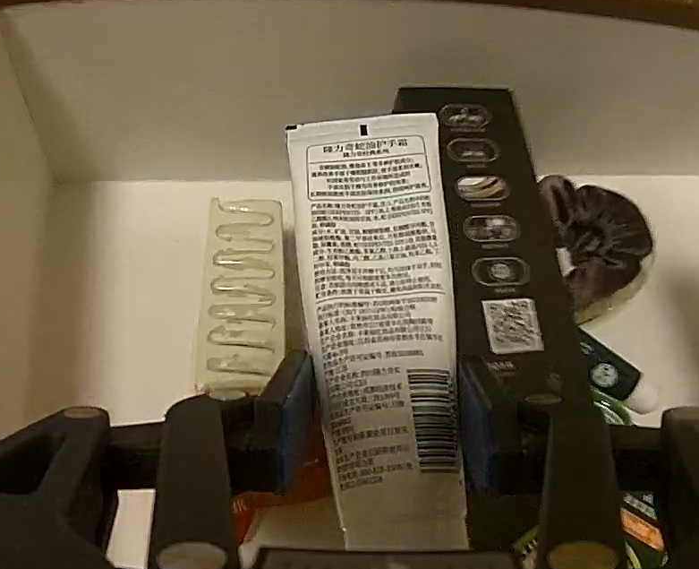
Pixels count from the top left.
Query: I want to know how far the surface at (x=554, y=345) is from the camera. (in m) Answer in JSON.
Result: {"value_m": 0.185}
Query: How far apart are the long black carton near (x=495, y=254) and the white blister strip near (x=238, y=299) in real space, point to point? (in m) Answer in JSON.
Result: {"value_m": 0.082}
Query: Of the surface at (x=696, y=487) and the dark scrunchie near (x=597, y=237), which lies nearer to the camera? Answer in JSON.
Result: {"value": "surface at (x=696, y=487)"}
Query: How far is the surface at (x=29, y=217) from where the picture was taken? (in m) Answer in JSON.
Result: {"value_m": 0.233}
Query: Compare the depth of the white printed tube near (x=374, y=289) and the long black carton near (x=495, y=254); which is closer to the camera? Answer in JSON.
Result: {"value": "white printed tube"}
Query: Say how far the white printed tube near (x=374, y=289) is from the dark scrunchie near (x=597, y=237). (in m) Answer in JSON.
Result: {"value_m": 0.137}
